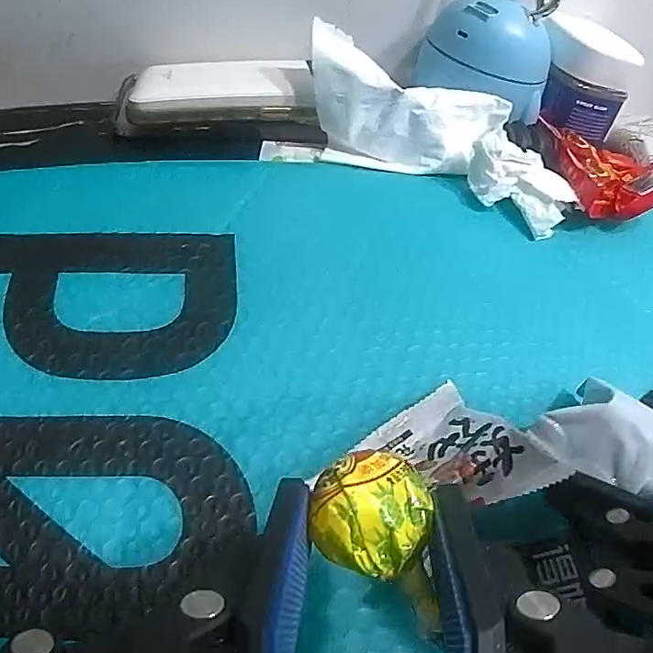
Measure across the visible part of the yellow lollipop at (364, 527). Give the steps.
Real size ≈ 2.6 cm
Endpoints: (348, 569), (394, 455)
Apparent size = √((394 - 348)² + (569 - 455)²) = 123 px
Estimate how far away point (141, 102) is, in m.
0.293
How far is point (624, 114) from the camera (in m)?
0.418
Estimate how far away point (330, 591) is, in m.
0.172
